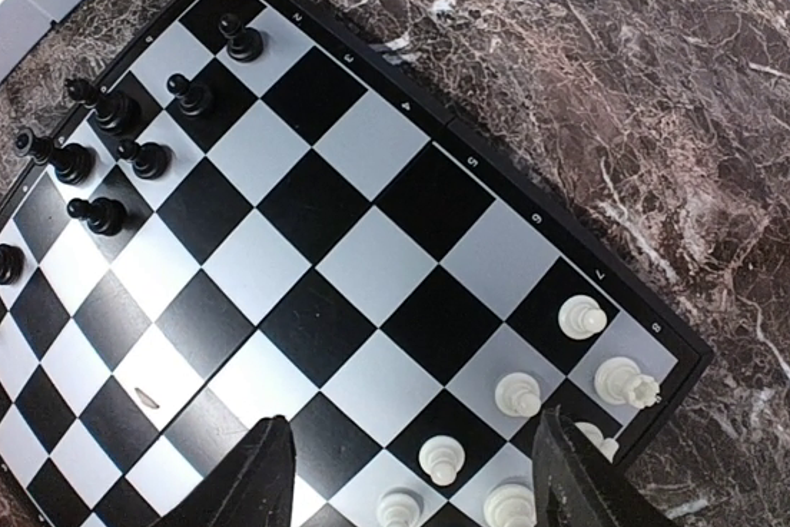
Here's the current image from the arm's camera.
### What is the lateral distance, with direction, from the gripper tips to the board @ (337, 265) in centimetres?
left: 2.8 cm

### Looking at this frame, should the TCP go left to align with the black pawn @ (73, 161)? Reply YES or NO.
YES

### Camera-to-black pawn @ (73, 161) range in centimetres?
17.8 cm

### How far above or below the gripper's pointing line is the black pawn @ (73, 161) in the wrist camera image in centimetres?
up: 2.4 cm

